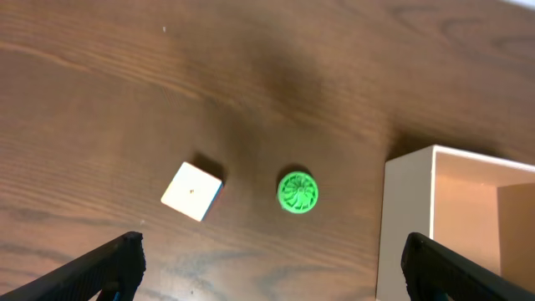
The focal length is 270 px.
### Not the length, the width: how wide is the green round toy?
approximately 2.0 in

